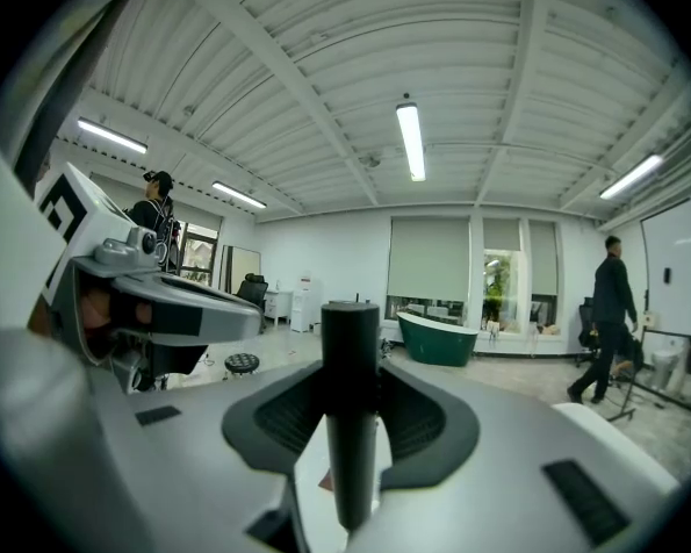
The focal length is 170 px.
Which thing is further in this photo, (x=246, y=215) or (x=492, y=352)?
(x=246, y=215)

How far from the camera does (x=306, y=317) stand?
11.642ft

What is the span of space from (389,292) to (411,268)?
24.42 inches

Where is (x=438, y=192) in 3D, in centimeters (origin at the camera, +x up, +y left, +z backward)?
(152.8, -167.1, -273.7)

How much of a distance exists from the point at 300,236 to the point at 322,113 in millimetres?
3021

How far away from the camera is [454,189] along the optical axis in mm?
2580

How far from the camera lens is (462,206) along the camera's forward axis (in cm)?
274.8

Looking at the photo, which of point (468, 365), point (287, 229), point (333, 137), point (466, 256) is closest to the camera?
point (333, 137)

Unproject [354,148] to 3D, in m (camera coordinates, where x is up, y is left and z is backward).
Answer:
(1.720, -0.109, -2.025)

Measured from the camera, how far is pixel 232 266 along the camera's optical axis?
3.94m

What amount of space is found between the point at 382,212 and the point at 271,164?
225.9cm

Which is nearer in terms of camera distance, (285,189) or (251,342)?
(251,342)

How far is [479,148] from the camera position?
5.079 feet

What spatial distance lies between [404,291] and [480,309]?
1.41 metres

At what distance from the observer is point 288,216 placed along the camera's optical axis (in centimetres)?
420.9

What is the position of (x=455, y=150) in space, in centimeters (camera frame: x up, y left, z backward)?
(162.9, -140.6, -171.4)

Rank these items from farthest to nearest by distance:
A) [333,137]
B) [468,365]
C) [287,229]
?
[287,229] > [468,365] > [333,137]

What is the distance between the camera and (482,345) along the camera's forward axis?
237.2 centimetres

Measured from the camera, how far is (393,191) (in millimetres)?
2997

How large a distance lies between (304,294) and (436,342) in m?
2.53

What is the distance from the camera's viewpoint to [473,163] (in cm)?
183.0

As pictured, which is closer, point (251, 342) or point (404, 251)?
point (251, 342)

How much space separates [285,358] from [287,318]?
1.98 m
